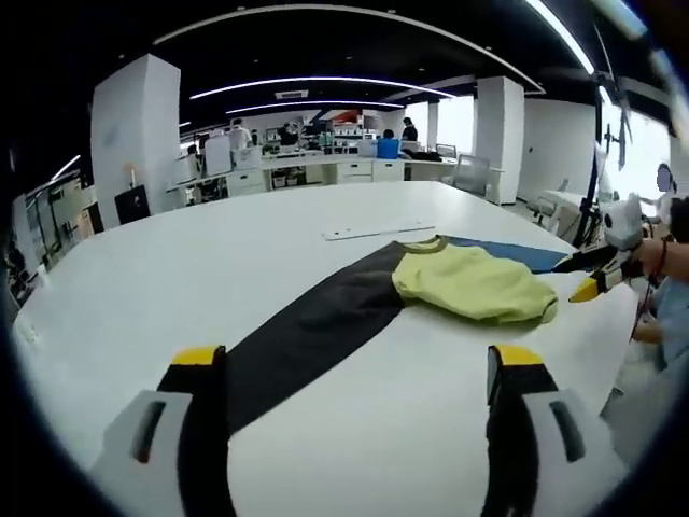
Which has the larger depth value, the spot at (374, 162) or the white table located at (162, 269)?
The spot at (374, 162), it's more distant.
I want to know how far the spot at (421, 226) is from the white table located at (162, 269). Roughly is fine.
I get 70 cm.
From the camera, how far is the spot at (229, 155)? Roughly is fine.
Estimated at 190 cm.
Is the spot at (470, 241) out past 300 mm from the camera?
Yes
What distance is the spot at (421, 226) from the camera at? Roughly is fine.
That's 59 cm.
